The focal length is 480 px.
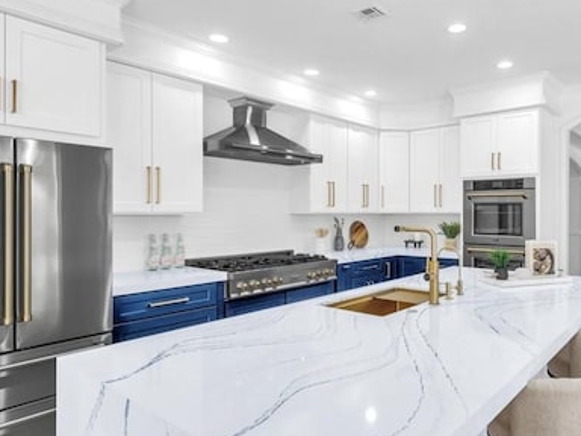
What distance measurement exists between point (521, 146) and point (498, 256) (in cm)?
215

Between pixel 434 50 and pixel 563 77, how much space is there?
152 cm

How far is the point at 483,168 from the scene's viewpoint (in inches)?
180

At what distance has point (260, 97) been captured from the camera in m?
4.22

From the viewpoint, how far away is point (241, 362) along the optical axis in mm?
1398

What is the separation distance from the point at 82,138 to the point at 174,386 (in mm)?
2074

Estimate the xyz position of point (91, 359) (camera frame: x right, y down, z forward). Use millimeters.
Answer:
(-579, 421, 1531)

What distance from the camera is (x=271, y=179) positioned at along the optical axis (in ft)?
15.7

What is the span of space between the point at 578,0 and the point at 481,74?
152 cm

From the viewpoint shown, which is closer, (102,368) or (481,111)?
(102,368)

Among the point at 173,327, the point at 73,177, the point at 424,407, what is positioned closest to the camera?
the point at 424,407

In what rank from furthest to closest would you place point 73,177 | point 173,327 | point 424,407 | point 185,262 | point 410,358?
point 185,262, point 173,327, point 73,177, point 410,358, point 424,407

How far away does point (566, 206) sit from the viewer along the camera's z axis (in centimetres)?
463

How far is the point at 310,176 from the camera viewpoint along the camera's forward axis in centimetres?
474

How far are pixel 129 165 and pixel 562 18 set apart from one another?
302cm

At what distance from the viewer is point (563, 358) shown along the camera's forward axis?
210cm

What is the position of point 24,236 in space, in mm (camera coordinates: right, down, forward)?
(-1246, 92, 2513)

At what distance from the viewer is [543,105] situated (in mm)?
4141

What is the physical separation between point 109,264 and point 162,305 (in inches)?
18.3

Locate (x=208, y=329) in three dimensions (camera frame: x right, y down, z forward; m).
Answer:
(-0.29, 0.41, 1.83)

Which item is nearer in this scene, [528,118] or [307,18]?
[307,18]

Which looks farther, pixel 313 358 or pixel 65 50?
pixel 65 50

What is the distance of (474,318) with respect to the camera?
5.95 ft
